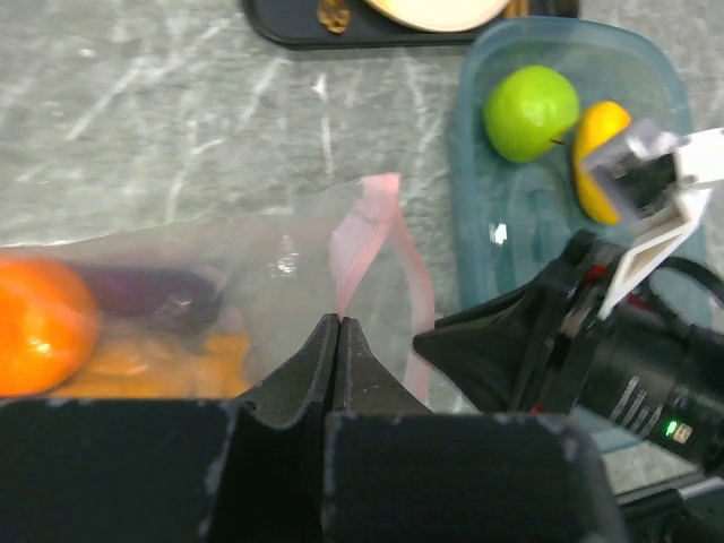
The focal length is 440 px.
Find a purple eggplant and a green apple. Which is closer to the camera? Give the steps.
Purple eggplant: at (164, 299), depth ≈ 32.1 cm
Green apple: at (528, 112), depth ≈ 36.9 cm
Compare the depths: 32.1 < 36.9
Closer to the camera: purple eggplant
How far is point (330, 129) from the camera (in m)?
0.382
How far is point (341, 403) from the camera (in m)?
0.080
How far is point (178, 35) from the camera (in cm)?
34.5
